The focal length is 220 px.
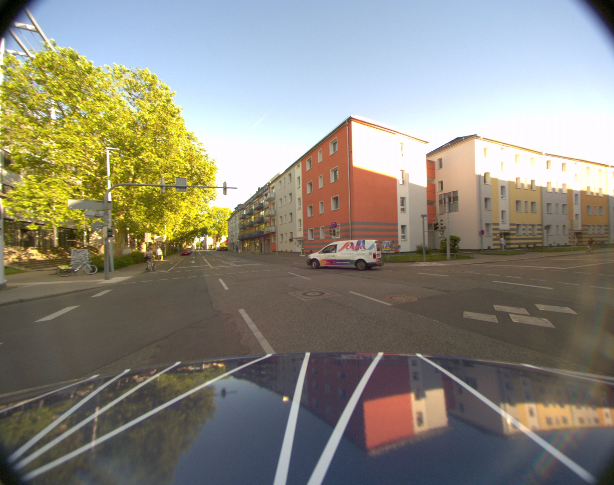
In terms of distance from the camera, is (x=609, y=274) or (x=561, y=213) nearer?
(x=609, y=274)

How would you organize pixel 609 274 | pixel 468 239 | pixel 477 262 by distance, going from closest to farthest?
pixel 609 274
pixel 477 262
pixel 468 239

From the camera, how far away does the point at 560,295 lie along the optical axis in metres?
6.43

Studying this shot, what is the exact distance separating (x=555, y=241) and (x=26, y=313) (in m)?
45.7

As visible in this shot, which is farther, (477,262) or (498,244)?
(498,244)

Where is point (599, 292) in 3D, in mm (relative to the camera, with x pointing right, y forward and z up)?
(9185, 6808, -1497)

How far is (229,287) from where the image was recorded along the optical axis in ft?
29.4

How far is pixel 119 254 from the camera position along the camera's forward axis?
19.2 m

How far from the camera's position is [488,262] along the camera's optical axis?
16.8 m

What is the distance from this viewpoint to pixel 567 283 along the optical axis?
8.23 meters

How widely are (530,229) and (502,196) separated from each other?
6267mm

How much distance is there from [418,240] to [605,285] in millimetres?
14548

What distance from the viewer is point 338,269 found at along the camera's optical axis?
14.4 m

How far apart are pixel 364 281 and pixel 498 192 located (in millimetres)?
24323

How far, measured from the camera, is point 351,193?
1858cm

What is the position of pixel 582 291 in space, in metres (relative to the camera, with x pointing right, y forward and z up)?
(8.67, 6.82, -1.48)

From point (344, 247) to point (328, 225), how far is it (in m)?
9.29

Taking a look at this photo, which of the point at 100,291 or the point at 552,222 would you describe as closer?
the point at 100,291

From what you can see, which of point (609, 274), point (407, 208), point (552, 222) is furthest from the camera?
point (552, 222)

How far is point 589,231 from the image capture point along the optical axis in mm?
30898

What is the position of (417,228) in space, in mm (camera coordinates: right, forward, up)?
(11201, 22179, 1709)

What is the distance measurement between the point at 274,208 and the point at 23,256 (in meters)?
27.7

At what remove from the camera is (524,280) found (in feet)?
28.9
